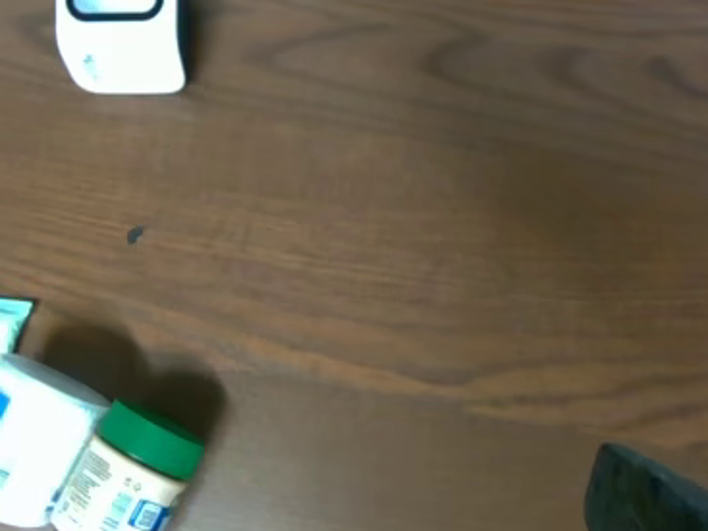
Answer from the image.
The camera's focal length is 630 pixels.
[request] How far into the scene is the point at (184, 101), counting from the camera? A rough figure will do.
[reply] ~48 cm
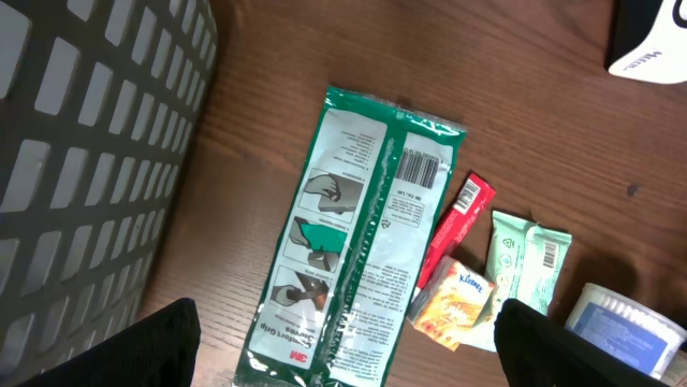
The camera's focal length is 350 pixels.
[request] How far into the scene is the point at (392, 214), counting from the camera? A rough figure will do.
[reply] ~32 cm
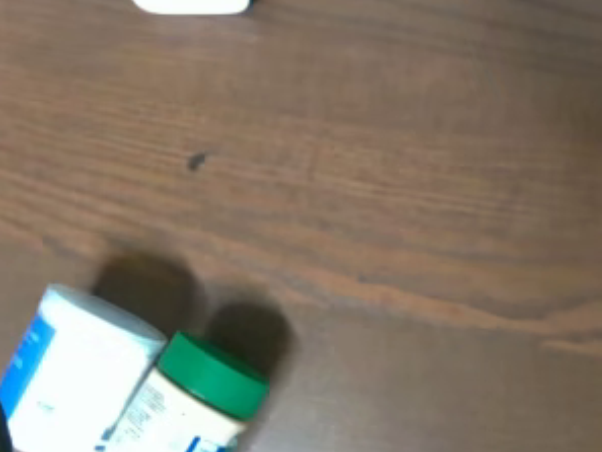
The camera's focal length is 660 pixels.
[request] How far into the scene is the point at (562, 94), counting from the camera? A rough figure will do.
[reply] ~45 cm
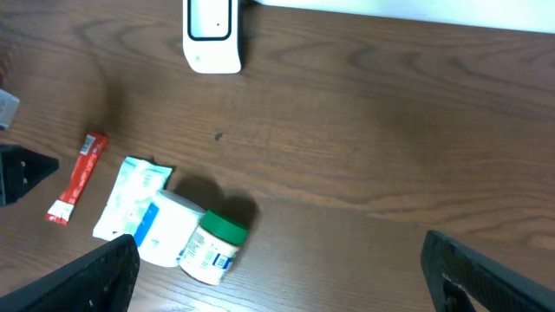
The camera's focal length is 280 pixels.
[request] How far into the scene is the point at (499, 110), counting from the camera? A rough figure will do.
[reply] ~44 cm
